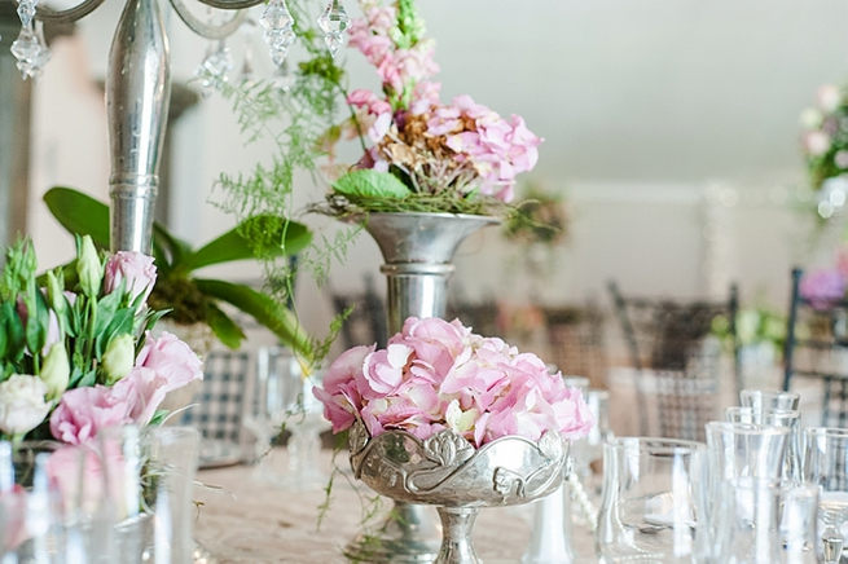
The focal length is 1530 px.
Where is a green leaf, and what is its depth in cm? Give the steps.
Pixel: (253, 241)
Endpoints: (187, 259), (308, 229)
Span in the image = sqrt((308 - 187)**2 + (259 - 229)**2) = 125 px
True span ~ 12.4 cm
Depth = focal length * true span / span in the image = 1530 * 12.4 / 125 = 151.8 cm
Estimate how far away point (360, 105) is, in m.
1.479
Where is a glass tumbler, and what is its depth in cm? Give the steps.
Pixel: (768, 401)
Endpoints: (739, 401), (800, 400)
Span in the image = sqrt((800 - 739)**2 + (401 - 400)**2) = 61 px
True span ~ 5.7 cm
Depth = focal length * true span / span in the image = 1530 * 5.7 / 61 = 143.0 cm
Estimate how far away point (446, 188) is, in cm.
144.0
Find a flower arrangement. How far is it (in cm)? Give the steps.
Pixel: (451, 387)
Endpoints: (326, 377), (583, 400)
Span in the image = sqrt((583 - 326)**2 + (400 - 377)**2) = 258 px
True span ~ 20.9 cm
Depth = focal length * true span / span in the image = 1530 * 20.9 / 258 = 123.9 cm
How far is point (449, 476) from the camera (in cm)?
122.5
